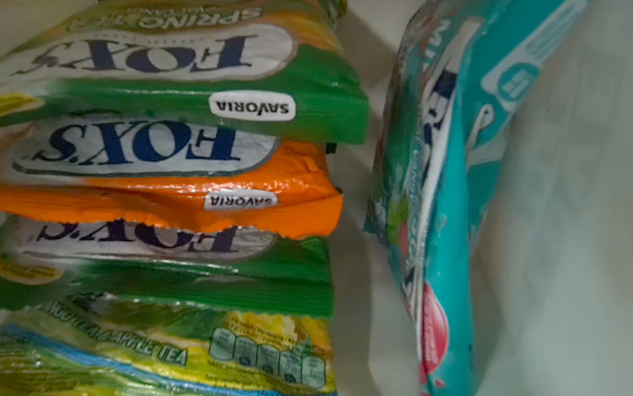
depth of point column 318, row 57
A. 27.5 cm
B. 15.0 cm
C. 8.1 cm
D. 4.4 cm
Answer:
B.
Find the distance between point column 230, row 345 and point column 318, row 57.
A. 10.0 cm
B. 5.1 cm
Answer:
A.
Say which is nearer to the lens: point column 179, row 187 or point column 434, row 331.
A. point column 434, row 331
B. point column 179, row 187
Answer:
B.
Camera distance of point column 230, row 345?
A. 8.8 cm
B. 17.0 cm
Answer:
B.
